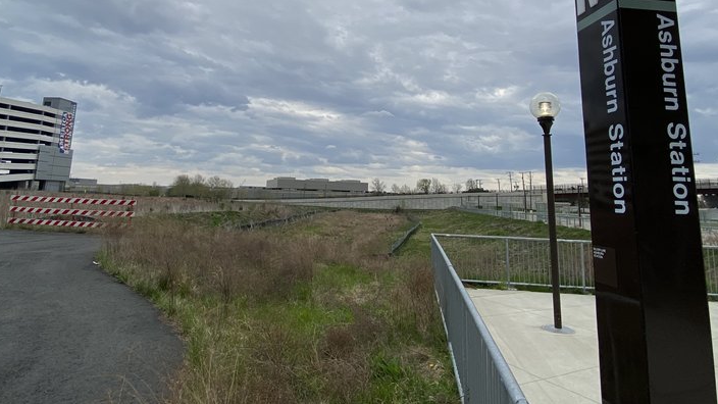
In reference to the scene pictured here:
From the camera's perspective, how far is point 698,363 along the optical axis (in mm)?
2762

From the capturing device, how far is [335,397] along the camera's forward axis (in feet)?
15.0

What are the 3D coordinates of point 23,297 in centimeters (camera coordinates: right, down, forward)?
(-618, 175, 800)

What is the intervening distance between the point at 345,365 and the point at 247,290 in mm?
4277

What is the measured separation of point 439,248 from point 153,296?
5605 mm

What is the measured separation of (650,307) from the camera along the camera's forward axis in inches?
107

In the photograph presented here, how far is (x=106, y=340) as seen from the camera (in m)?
6.15

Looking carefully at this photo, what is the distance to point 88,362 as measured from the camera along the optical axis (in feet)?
17.6

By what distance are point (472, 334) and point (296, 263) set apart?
817cm

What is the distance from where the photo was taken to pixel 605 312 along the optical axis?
9.98ft

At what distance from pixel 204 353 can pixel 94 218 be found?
20.2 meters

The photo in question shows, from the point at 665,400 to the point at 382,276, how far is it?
9567 millimetres

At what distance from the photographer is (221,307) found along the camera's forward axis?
24.9ft

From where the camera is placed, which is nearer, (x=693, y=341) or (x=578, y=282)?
(x=693, y=341)

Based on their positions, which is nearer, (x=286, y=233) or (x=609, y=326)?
(x=609, y=326)

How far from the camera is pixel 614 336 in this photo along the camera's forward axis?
9.78 ft

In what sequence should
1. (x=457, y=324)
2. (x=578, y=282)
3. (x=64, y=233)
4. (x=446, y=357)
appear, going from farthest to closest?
1. (x=64, y=233)
2. (x=578, y=282)
3. (x=446, y=357)
4. (x=457, y=324)

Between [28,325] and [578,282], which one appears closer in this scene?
[28,325]

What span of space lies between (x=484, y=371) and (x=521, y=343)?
13.0ft

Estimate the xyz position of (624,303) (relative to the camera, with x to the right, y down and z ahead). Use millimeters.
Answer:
(1659, 633, 2852)

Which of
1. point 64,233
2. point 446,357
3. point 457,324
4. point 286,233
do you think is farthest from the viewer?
point 286,233

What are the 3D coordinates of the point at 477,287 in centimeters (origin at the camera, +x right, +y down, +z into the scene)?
(300, 216, 1143)

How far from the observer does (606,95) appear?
300cm
